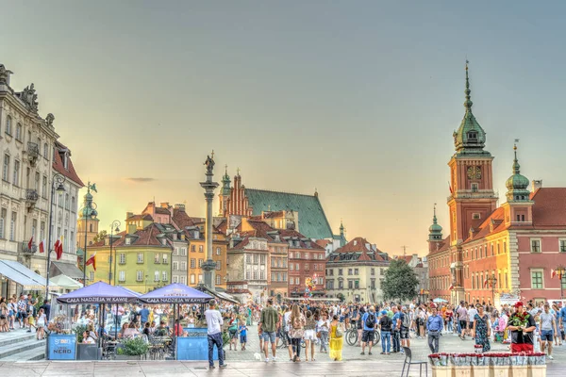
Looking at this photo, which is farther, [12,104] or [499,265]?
[499,265]

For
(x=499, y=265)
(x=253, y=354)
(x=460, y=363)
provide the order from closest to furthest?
1. (x=460, y=363)
2. (x=253, y=354)
3. (x=499, y=265)

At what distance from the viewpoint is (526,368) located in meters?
13.0

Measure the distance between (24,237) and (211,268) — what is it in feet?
36.9

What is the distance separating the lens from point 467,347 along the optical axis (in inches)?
1121

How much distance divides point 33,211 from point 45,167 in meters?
3.96

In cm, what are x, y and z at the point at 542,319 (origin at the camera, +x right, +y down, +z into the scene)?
(810, 407, 2233)

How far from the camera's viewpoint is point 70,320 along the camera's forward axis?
27.0m

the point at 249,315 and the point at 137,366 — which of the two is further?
the point at 249,315

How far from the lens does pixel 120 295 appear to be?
2208 centimetres

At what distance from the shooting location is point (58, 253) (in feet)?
125

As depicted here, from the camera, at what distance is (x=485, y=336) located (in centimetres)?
2239

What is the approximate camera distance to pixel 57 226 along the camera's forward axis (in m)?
51.1

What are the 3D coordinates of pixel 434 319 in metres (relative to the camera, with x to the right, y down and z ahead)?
(4.67, 4.03, 22.09)

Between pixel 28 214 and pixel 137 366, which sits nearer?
pixel 137 366

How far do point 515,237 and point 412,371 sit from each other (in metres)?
52.3

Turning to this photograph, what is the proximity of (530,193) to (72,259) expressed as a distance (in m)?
44.8

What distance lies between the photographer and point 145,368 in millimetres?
18047

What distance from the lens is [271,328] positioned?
20.4 m

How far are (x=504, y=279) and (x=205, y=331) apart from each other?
171ft

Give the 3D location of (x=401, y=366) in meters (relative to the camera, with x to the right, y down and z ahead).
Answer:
(3.19, 4.78, 19.28)

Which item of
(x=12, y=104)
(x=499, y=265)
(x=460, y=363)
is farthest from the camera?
(x=499, y=265)

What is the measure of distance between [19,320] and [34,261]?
35.2 ft
